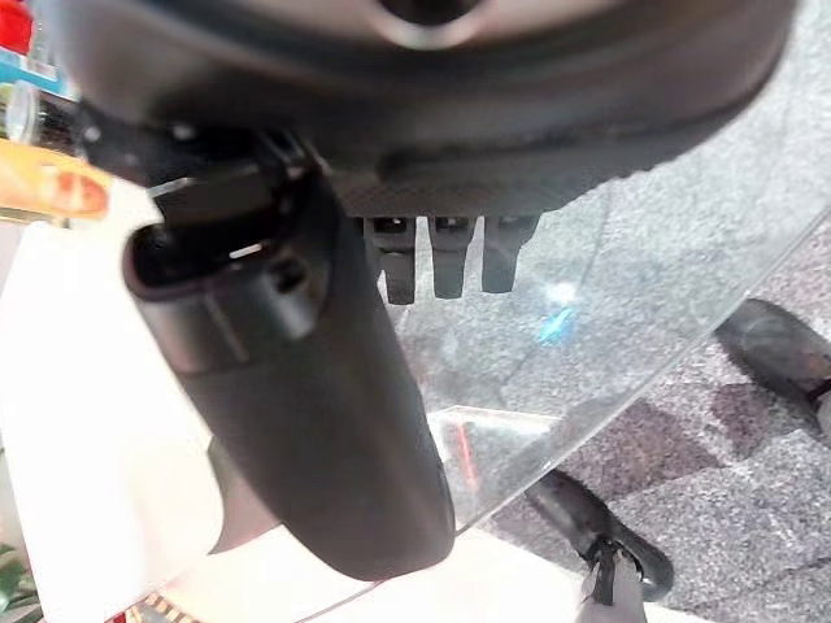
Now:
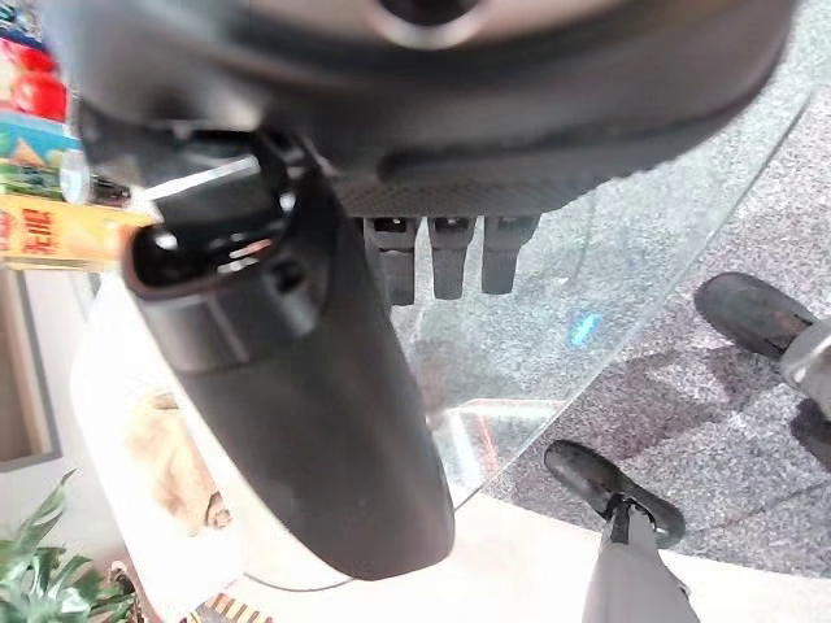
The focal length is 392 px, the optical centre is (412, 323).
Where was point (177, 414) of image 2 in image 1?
[99, 400]
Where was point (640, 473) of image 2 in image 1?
[630, 513]
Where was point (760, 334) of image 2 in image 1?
[782, 372]
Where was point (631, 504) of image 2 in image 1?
[618, 548]
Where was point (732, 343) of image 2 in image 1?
[748, 379]
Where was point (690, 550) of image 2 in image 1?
[676, 605]
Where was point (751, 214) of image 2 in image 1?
[783, 237]
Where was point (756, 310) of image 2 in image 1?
[780, 345]
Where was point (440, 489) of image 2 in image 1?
on the gripper
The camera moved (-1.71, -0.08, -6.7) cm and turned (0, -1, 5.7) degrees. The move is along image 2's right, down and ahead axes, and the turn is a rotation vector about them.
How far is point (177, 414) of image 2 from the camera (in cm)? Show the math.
Match in image 1: (99, 400)
Lens distortion: small
Corrected for the turn = (99, 400) rotated by (0, 1, -5.7) degrees = (119, 429)
Disparity in x = 119 - 177 = -58 px
Pixels from centre = 119 - 412 = -293 px
Depth = (focal length × move right - pixels from centre × move ahead) / disparity = (392 × (-1.71) - (-293) × (-6.7)) / (-58) = (-670.32 - 1963.1) / (-58) = -2633.42 / (-58) = 45.4 cm
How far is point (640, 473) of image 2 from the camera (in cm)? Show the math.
Match in image 1: (630, 513)
Lens distortion: small
Corrected for the turn = (630, 513) rotated by (0, 1, -5.7) degrees = (657, 492)
Disparity in y = 492 - 473 = 19 px
Pixels from centre = 492 - 323 = 169 px
Depth = (focal length × move down - pixels from centre × move ahead) / disparity = (392 × (-0.08) - 169 × (-6.7)) / 19 = (-31.36 - (-1132.3)) / 19 = 1100.94 / 19 = 57.9 cm
